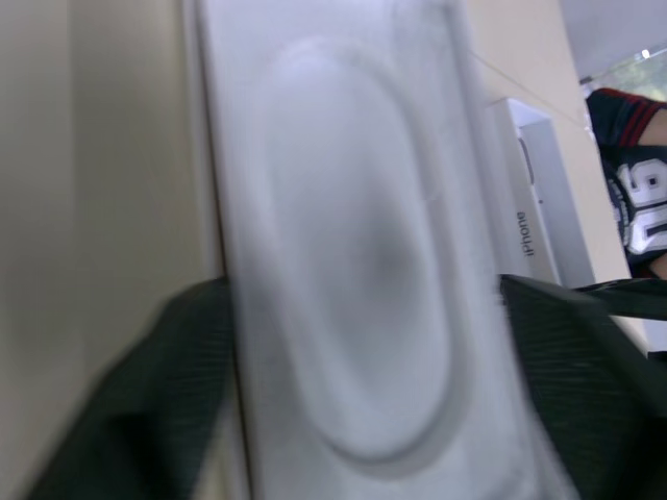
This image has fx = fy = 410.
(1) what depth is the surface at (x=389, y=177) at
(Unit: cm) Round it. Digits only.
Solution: 14
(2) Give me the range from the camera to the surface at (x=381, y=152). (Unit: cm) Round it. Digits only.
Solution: 14
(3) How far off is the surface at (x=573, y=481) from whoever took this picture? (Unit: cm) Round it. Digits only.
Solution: 7
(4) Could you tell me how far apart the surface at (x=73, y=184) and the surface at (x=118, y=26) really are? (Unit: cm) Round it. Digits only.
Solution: 5
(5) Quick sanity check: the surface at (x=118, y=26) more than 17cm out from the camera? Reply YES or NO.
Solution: NO
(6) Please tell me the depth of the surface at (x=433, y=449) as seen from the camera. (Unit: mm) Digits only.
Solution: 120
